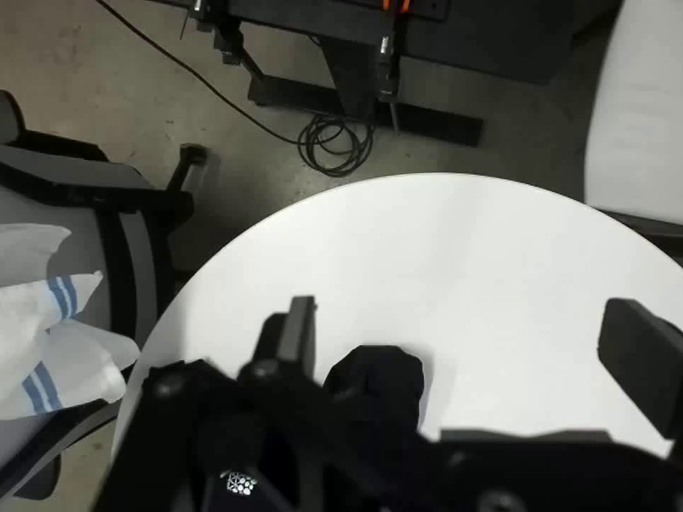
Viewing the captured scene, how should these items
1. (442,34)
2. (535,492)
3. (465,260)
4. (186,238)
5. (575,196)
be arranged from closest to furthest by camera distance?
(535,492) < (442,34) < (465,260) < (575,196) < (186,238)

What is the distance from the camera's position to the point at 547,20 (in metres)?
0.598

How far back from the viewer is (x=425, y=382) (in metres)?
0.699

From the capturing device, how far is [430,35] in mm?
617

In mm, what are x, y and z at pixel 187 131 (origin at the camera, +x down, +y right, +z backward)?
(-344, -423, -1451)

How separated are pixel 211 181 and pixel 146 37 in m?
0.420

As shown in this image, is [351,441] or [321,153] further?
[321,153]

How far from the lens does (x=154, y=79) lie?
145.5 cm

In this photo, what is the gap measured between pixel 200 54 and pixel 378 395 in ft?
3.736

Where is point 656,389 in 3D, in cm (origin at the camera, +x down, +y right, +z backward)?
(3.4, 8.0, -13.1)

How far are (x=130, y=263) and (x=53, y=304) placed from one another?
1.546 feet

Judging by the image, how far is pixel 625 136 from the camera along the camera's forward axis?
0.901m

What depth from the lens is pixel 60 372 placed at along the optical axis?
0.568 meters

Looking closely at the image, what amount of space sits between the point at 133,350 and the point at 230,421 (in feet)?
2.098

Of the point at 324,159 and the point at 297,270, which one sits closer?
the point at 297,270

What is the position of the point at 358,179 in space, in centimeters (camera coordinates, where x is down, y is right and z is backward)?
(-20.7, 4.6, -141.2)

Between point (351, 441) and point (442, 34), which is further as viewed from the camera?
point (442, 34)

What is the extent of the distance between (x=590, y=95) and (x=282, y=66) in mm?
812

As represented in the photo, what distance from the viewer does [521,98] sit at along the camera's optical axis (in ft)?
4.420

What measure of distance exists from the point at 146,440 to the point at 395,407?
61.7 centimetres

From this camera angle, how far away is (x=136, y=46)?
57.34 inches

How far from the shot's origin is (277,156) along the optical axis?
1422mm

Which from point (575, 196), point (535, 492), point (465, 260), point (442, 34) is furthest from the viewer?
point (575, 196)
